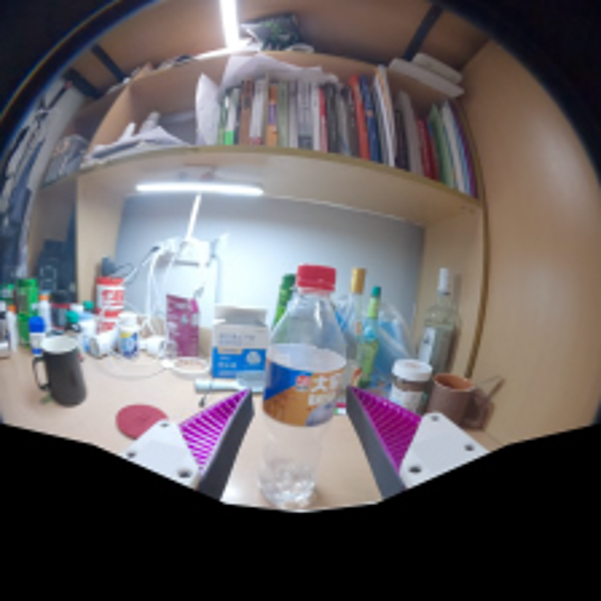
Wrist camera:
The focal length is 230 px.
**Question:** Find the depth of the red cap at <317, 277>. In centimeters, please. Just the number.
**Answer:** 15.2

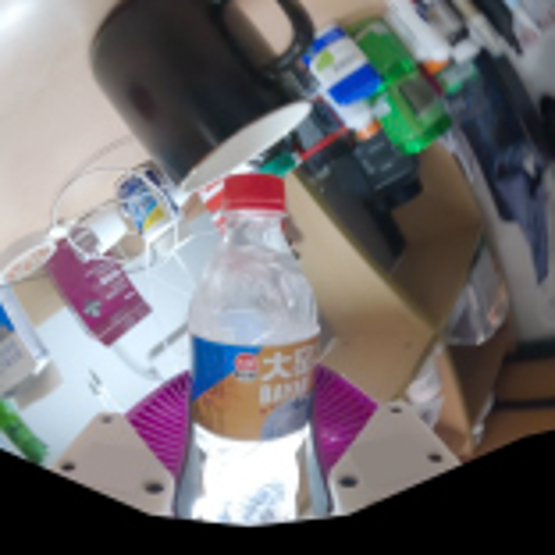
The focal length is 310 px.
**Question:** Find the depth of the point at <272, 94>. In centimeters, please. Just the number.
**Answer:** 11.6

